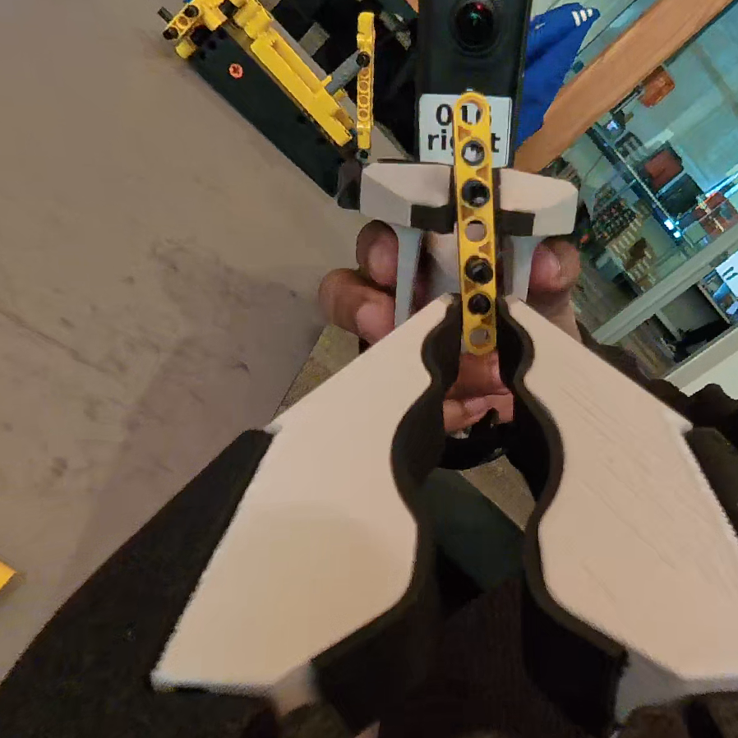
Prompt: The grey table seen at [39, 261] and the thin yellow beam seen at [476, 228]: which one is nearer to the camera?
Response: Closer: the thin yellow beam

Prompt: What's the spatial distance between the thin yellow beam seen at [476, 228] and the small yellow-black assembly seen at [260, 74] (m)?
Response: I'd say 0.285 metres.

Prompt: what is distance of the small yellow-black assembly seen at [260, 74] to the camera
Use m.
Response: Maybe 0.382 metres.

